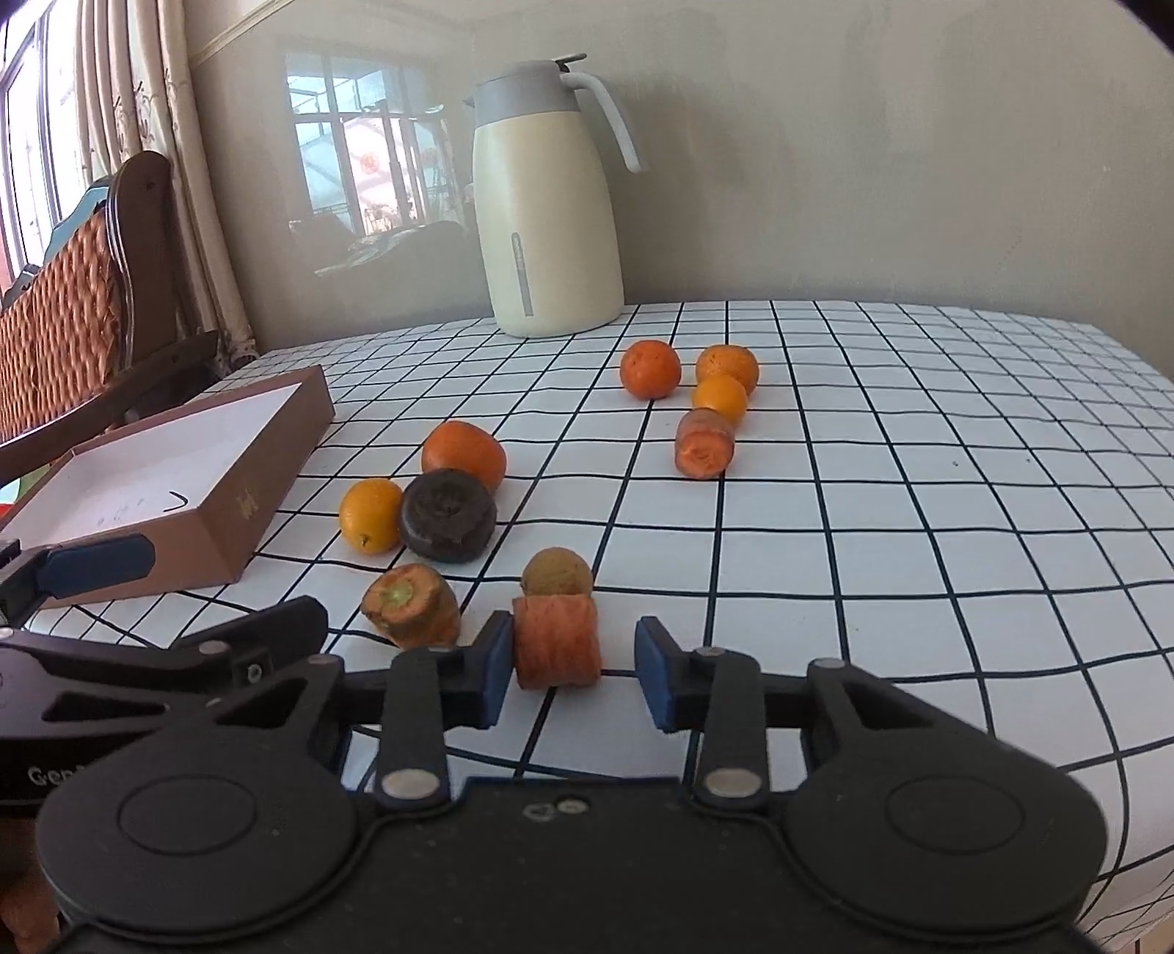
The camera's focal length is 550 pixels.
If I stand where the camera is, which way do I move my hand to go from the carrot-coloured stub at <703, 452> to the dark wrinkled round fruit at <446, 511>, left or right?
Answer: left
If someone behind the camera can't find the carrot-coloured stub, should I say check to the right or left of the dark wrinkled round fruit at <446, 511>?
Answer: right
